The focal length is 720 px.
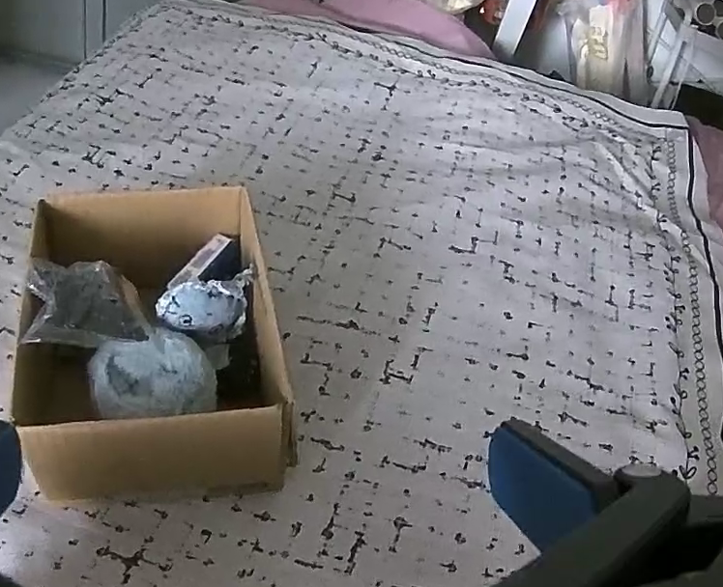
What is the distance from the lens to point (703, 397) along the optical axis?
0.57 meters

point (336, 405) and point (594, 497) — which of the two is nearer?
point (594, 497)

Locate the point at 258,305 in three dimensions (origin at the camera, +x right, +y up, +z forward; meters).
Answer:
(-0.066, -0.008, 0.460)

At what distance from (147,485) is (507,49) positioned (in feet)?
3.19

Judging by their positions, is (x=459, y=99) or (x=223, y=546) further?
(x=459, y=99)

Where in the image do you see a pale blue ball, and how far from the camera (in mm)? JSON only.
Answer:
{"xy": [155, 373], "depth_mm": 415}

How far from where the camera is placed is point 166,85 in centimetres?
77.3

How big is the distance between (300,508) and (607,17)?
109.0 cm

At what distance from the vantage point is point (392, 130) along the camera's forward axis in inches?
30.67

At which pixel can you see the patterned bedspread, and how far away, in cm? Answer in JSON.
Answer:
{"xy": [411, 210], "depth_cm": 66.9}

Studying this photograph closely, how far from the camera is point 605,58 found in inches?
47.87

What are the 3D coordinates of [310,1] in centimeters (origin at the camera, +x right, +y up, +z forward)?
(-6.9, 44.5, 103.7)

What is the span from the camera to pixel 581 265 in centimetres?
65.5

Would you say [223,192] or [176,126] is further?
[176,126]

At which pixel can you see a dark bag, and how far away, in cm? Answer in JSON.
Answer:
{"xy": [81, 305], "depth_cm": 39.8}

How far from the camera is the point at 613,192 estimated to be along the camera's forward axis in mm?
766

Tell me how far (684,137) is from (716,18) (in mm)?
449

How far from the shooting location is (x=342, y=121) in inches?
30.65

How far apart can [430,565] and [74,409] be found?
241 mm

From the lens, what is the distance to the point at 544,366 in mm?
553
